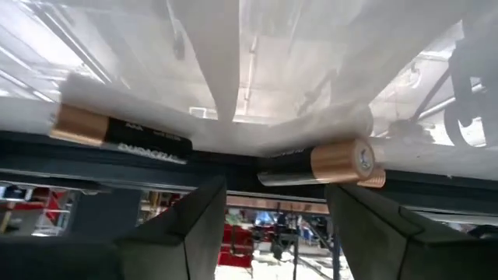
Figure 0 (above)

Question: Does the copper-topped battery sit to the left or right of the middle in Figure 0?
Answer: Right

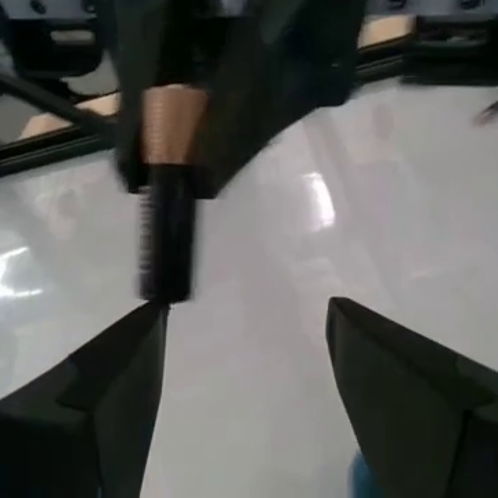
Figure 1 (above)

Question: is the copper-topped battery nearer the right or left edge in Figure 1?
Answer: Left

